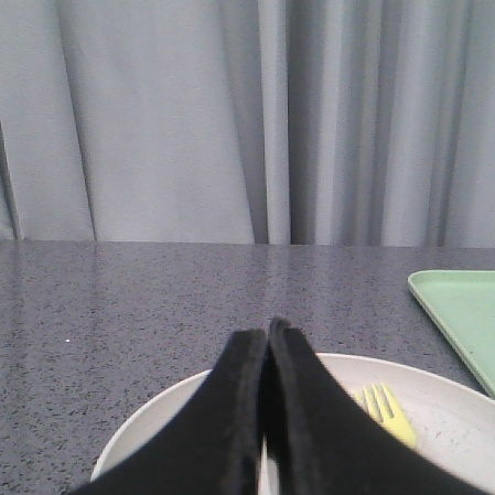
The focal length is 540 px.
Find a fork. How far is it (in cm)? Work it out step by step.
Pixel: (376, 399)
Edges: (365, 387), (415, 437)
Size in the image = √((415 − 365)² + (437 − 387)²) = 71 px
True size ≈ 4.0 cm
Depth = focal length × true size ÷ size in the image = 540 × 4.0 ÷ 71 = 30.4 cm
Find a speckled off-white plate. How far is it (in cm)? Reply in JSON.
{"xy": [469, 434], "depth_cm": 27.5}
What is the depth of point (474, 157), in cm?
64.9
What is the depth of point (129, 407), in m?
0.313
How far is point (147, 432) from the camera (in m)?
0.254
